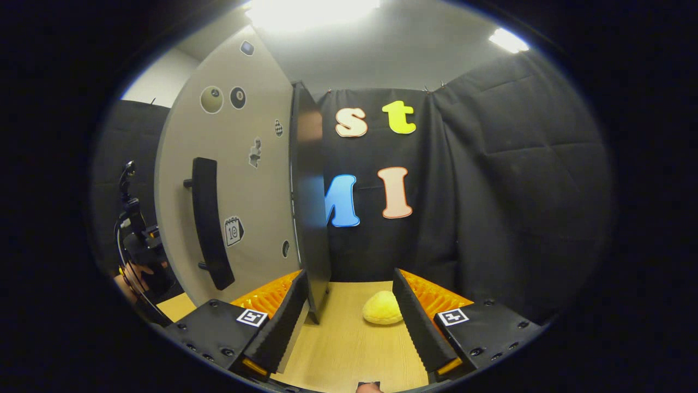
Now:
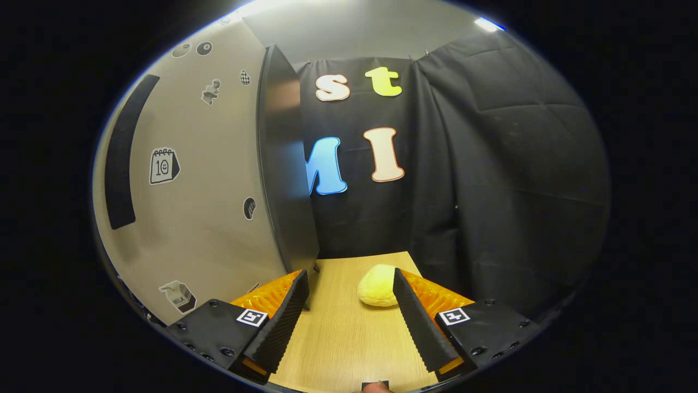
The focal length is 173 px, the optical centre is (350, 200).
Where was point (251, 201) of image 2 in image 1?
[286, 243]
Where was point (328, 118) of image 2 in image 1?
[346, 154]
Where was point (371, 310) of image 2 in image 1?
[373, 327]
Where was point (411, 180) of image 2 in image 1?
[418, 217]
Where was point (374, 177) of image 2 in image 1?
[384, 213]
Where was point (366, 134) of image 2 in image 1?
[380, 173]
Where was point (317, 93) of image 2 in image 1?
[337, 127]
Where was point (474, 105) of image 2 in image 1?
[482, 146]
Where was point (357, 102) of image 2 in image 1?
[374, 140]
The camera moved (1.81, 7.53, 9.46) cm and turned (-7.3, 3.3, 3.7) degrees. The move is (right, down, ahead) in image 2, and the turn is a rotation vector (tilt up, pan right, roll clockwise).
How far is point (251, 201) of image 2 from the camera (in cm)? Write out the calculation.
In image 1: (286, 243)
Lens distortion: too large to triangulate
Depth by eye ≈ 29.2 cm
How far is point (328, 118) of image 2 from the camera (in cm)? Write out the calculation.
In image 1: (346, 154)
Lens distortion: too large to triangulate
Depth by eye ≈ 78.9 cm
